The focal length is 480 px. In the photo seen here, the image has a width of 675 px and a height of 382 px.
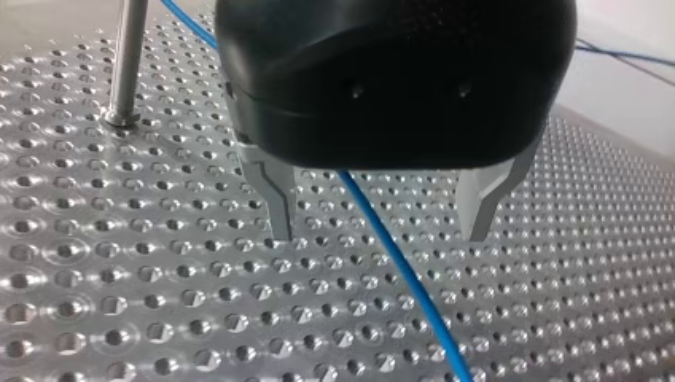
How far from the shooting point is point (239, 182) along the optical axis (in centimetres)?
26.2

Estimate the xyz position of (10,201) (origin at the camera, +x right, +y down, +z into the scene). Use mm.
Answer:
(-135, -2, 197)

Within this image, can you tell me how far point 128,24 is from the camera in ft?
0.764

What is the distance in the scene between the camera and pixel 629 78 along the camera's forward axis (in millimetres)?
992

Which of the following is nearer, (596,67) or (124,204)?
(124,204)

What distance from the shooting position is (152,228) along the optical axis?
0.213 meters

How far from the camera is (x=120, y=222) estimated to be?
0.210m

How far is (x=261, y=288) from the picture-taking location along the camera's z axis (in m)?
0.210

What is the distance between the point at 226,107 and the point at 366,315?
0.577 ft

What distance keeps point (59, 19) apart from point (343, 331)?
29.3 centimetres

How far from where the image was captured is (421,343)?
8.58 inches

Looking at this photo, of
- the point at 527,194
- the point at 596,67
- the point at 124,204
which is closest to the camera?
the point at 124,204

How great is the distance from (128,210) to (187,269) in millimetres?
41

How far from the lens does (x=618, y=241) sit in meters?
0.379

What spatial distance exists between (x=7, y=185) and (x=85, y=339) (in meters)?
0.085

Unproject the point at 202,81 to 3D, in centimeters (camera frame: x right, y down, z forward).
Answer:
(-9.7, -8.6, 33.6)

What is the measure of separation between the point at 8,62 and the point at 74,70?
0.033m

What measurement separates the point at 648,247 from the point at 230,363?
0.357 m

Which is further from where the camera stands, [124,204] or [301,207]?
[301,207]

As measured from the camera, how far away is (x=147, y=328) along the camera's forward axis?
0.175 m

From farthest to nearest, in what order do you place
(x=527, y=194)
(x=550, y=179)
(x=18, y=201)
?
(x=550, y=179)
(x=527, y=194)
(x=18, y=201)

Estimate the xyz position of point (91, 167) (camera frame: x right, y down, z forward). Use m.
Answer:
(-0.120, -0.018, 0.231)

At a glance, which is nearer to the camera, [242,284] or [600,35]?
[242,284]
